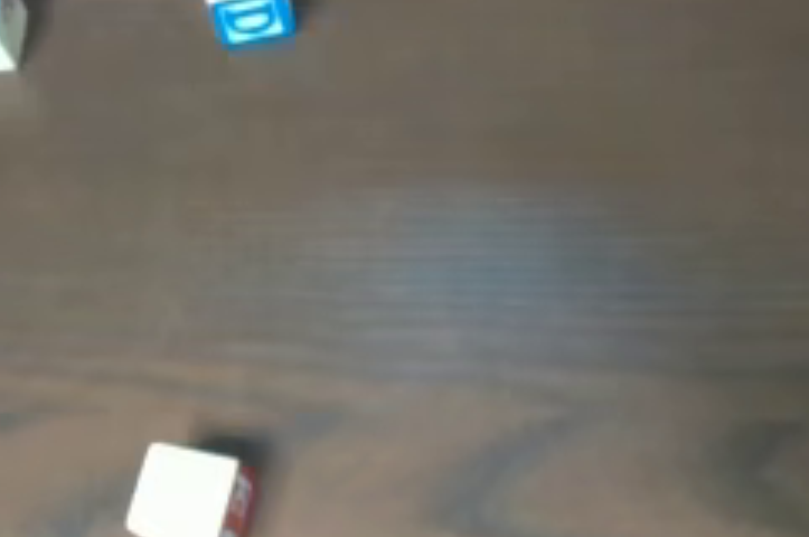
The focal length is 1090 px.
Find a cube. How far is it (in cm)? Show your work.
Position in the image: (189, 511)
Opposite edges: (134, 488), (249, 514)
Size in the image = √((249 - 134)² + (514 - 488)²) = 118 px
Physical size ≈ 3.8 cm
Distance from the camera = focal length × physical size / size in the image = 1090 × 3.8 / 118 = 35.1 cm
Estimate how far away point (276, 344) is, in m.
0.40
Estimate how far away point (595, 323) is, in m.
0.39
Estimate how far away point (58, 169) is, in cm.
43.2
